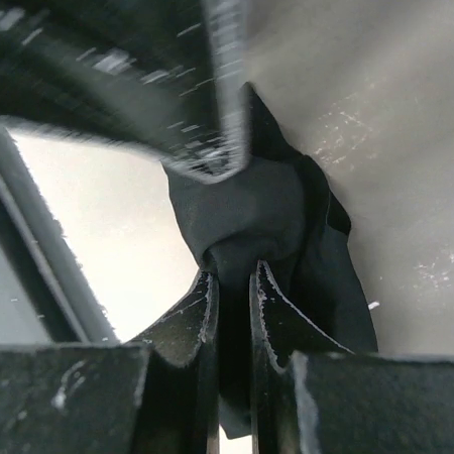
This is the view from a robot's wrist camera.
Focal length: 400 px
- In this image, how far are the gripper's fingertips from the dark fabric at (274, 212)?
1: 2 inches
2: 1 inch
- 2
